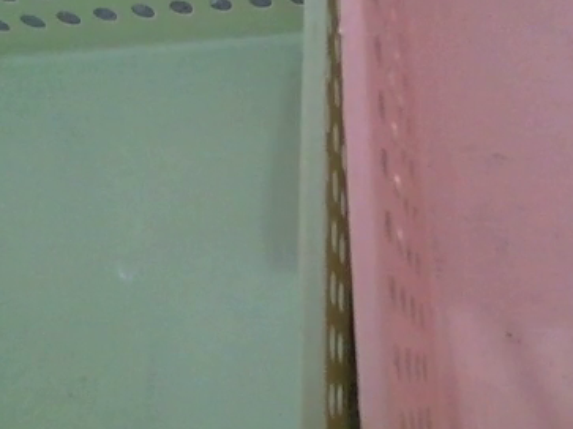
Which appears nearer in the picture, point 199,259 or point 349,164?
point 349,164

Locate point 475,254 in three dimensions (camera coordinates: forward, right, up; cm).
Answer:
(19.5, 6.2, -1.3)

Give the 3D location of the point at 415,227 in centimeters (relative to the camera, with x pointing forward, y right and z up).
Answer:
(17.8, 3.8, -0.4)

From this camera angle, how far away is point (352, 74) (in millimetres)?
134

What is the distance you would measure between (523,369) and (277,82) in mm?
132

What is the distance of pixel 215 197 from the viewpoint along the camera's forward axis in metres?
0.225

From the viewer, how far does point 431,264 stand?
0.644ft

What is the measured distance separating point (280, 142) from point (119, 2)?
0.075 meters

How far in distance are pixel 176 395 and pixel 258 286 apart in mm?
45

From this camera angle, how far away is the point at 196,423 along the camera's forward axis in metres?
0.205

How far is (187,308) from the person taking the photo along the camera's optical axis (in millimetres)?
217

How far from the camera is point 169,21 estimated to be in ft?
0.781

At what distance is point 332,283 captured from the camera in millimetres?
130

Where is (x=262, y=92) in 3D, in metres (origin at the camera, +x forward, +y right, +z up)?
(0.232, -0.008, 0.045)

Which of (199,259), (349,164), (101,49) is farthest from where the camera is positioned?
(101,49)

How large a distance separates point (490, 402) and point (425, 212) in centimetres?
6.5

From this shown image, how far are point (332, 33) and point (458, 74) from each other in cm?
8.8

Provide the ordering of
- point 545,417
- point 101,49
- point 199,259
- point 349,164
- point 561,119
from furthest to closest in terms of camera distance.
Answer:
1. point 101,49
2. point 199,259
3. point 561,119
4. point 545,417
5. point 349,164

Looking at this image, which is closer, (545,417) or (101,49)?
(545,417)

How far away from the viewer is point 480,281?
7.55 inches

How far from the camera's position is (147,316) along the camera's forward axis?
0.721ft

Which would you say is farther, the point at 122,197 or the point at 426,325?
the point at 122,197

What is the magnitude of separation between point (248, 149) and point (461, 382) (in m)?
0.110
